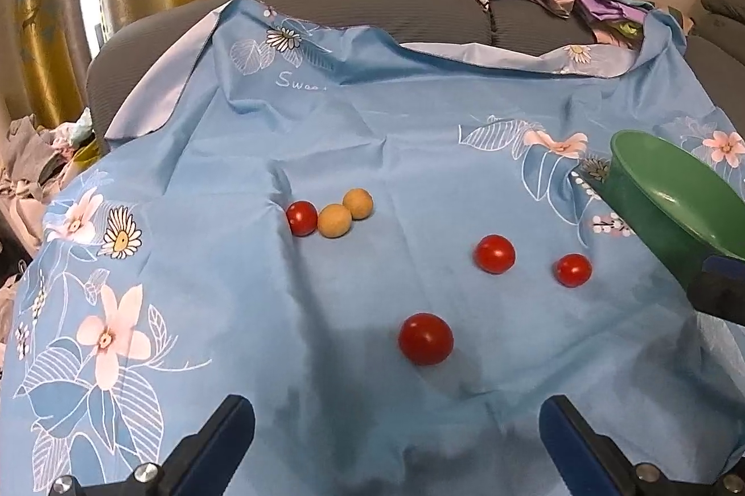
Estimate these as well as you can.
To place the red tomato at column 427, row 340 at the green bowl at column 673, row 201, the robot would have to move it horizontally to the right in the image.
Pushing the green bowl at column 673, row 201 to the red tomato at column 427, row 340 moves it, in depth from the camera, closer
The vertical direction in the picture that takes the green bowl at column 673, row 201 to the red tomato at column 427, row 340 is down.
